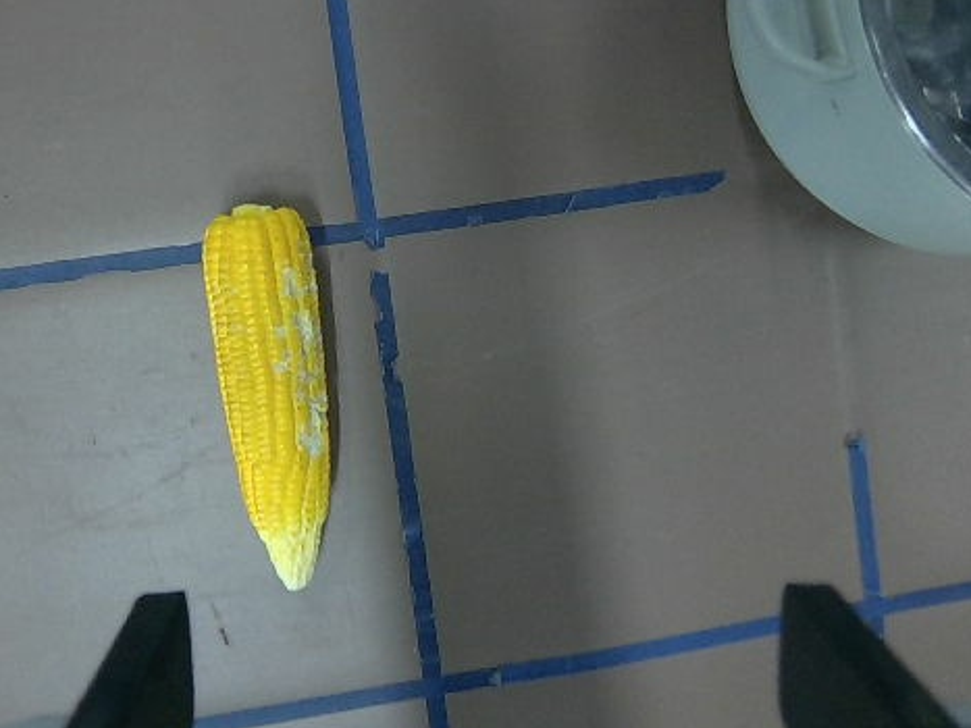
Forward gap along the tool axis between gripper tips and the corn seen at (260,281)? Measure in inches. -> 11.2 in
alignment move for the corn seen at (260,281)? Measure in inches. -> left by 3.1 in and up by 0.8 in
